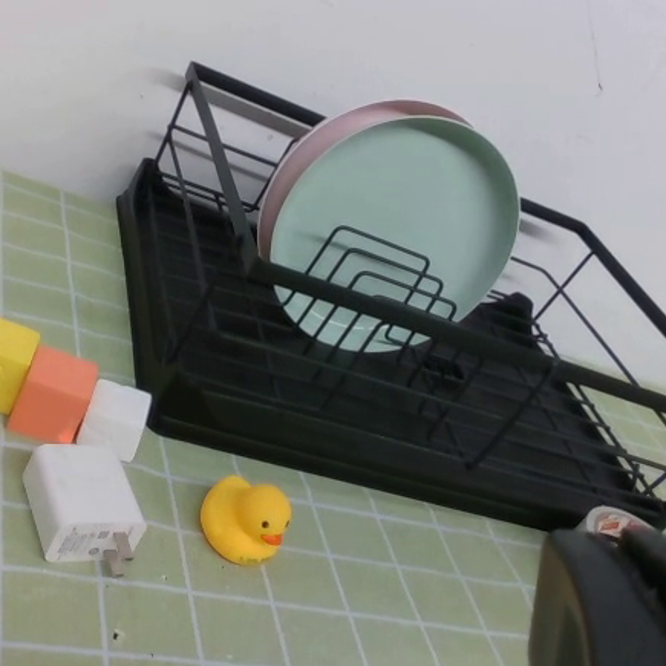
The orange block at (x=57, y=391) stays put; if you carried the rack at (x=472, y=417) there, would you move it right or left across the image? left
Is the orange block at (x=57, y=391) too wide to fit in the gripper, which opens to 0.6 in? Reply YES or NO. YES
In the picture, would the orange block at (x=57, y=391) be moved right or left to get to the yellow duck? right
With respect to the image's vertical axis, is the orange block at (x=57, y=391) displaced down or up from the yellow duck? up
Which side of the image would the plate at (x=424, y=184) move toward on its way to the orange block at (x=57, y=391), the left or the right? left
